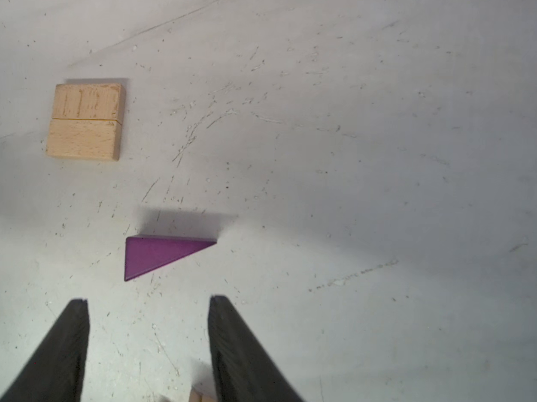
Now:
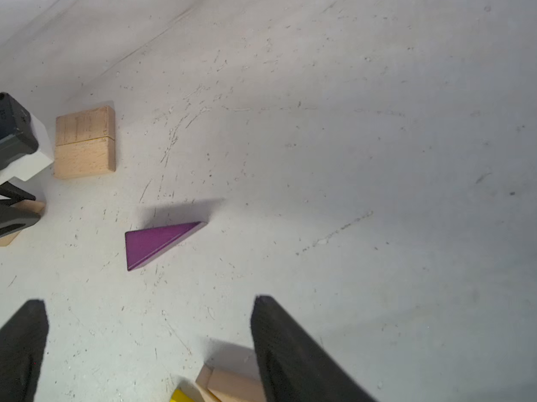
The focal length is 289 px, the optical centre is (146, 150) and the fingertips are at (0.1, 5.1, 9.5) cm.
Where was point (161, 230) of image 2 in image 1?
[169, 243]
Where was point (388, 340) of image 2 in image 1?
[390, 395]
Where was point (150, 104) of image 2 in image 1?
[169, 92]
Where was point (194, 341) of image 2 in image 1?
[183, 362]
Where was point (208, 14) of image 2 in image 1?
[251, 1]
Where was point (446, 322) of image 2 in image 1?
[452, 386]
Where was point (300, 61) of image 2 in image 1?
[347, 80]
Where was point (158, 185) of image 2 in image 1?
[166, 186]
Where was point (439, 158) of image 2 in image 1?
[477, 218]
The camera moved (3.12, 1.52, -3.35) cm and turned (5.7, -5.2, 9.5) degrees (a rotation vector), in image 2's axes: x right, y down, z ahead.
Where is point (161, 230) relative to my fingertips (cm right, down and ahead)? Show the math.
Same point in image 1: (169, 243)
Lens distortion: small
Without the rotation = (169, 243) rotated by (-5.7, 5.2, -9.5) degrees = (215, 270)
Parallax in x = 215 − 161 = 54 px
Pixels from centre = 215 − 146 = 69 px
Depth = (focal length × move right − pixels from centre × move ahead) / parallax = (289 × 3.12 − 69 × (-3.35)) / 54 = (901.68 − (-231.15)) / 54 = 1132.83 / 54 = 21.0 cm
Right of the camera ≈ 1.1 cm
Down from the camera ≈ 5.4 cm
From the fingertips = (right, down, depth) − fingertips = (1.1, 5.4, 21.0) − (0.1, 5.1, 9.5) = (1.0, 0.3, 11.5) cm
Would closing now pinch that exact spot? no
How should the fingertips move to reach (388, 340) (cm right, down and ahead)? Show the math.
Same point in image 1: (390, 395)
Lens distortion: small
Without the rotation = (390, 395) rotated by (-5.7, 5.2, -9.5) degrees = (515, 421)
Parallax in x = 515 − 388 = 127 px
Pixels from centre = 515 − 146 = 369 px
Depth = (focal length × move right − pixels from centre × move ahead) / parallax = (289 × 3.12 − 369 × (-3.35)) / 127 = (901.68 − (-1236.15)) / 127 = 2137.83 / 127 = 16.8 cm
Right of the camera ≈ 14.1 cm
Down from the camera ≈ 10.3 cm
From the fingertips = (right, down, depth) − fingertips = (14.1, 10.3, 16.8) − (0.1, 5.1, 9.5) = (14.0, 5.2, 7.3) cm
Would closing now pinch that exact spot? no
